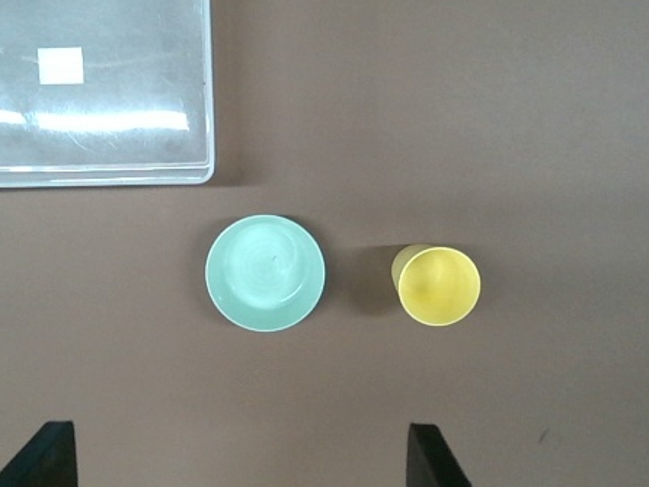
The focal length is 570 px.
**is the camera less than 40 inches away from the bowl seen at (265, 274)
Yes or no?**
yes

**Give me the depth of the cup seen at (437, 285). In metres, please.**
about 0.604 metres

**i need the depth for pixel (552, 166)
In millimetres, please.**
about 613 millimetres

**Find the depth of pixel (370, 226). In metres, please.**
about 0.607 metres

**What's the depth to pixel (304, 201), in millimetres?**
about 596 millimetres

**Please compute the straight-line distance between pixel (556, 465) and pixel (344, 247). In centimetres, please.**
about 35.8 centimetres

